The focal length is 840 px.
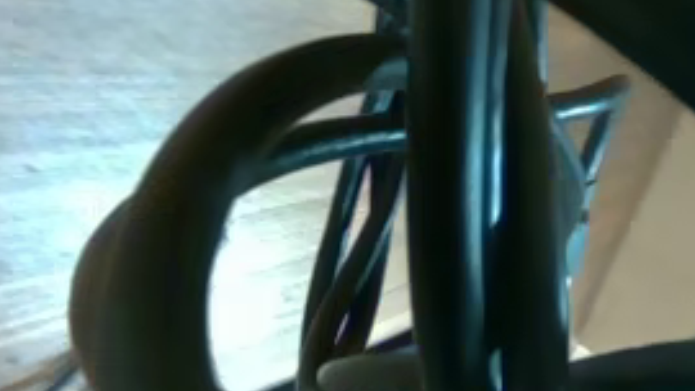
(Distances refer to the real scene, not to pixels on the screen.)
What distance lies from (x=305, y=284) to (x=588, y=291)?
52.7cm

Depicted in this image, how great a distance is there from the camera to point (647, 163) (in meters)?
0.80

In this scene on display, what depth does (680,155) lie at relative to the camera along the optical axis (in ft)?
2.68

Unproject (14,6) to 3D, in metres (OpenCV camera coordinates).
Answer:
(-0.087, -0.051, 0.243)

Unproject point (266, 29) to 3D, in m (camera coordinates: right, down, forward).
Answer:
(-0.028, -0.061, 0.316)

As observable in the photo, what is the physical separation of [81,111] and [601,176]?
520 mm

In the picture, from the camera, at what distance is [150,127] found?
29.9 centimetres

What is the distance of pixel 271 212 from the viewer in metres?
0.37

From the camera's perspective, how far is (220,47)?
304 millimetres

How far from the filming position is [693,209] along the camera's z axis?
0.82 metres

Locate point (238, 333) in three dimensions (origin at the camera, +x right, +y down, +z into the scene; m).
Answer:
(-0.048, 0.063, 0.400)

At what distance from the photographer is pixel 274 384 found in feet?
1.48

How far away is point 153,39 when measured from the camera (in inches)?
11.11

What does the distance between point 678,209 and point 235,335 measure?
22.92 inches

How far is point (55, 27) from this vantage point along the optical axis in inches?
10.02
